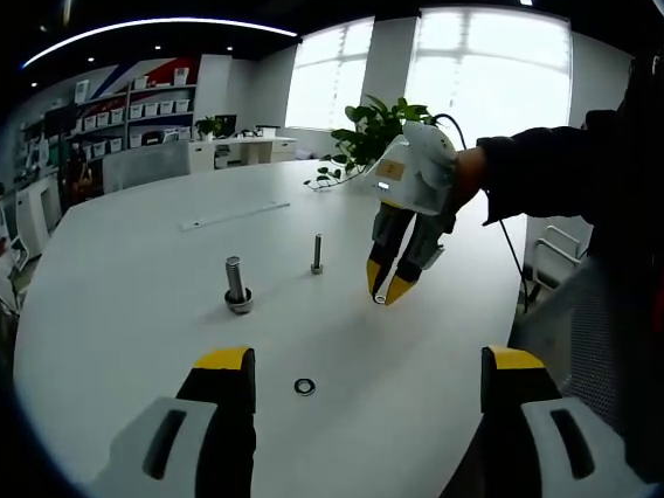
Depth to the small bolt seen at (317, 255), please. Measure in inches. Leave out the unit.
14.1
Tell me the distance between the small bolt seen at (317, 255) and pixel (419, 286). Measure in inches. Leave out the unit.
6.3
How far away from the viewer does pixel (323, 213) sit? Measure in inches. Leave out the unit.
23.7
How far do you reckon pixel (228, 88) is from pixel (323, 213)? Measure in inches. Leave out the unit.
185.7
Determine whether pixel (419, 286) or pixel (475, 205) is closer to the camera.
pixel (419, 286)
Which is nearer to the camera, would you say: pixel (285, 55) or pixel (488, 338)?
pixel (488, 338)
